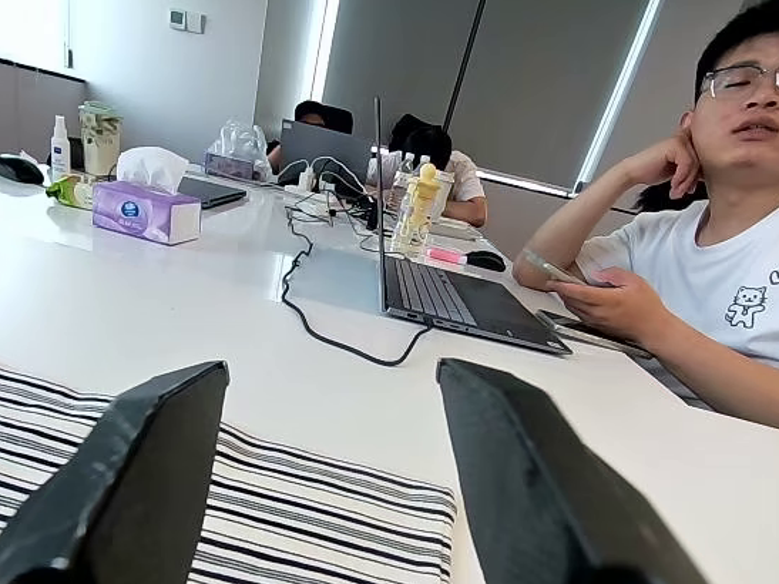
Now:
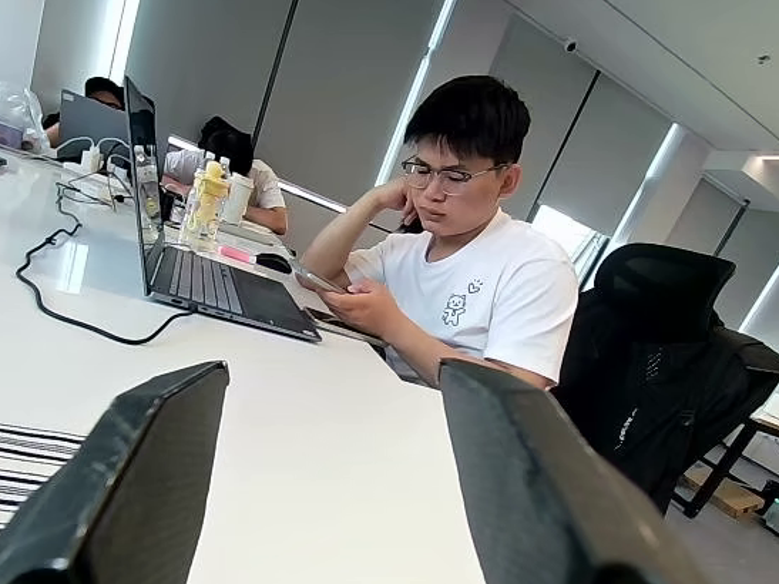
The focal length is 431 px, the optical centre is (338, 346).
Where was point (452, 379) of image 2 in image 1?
on the gripper
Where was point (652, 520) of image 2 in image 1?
on the gripper
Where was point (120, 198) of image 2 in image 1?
[333, 212]
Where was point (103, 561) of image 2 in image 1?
on the gripper
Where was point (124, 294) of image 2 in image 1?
[366, 311]
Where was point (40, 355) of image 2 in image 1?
[319, 381]
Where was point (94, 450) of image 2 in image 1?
on the gripper
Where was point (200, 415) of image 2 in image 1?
on the gripper
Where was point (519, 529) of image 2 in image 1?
on the gripper
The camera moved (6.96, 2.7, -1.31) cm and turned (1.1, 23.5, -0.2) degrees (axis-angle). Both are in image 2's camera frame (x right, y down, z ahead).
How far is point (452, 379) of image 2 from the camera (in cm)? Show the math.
Match in image 1: it moves with the camera, so can't triangulate
Depth ~ 9.0 cm
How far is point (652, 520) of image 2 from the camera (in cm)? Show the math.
Match in image 1: it moves with the camera, so can't triangulate
Depth ~ 5.3 cm
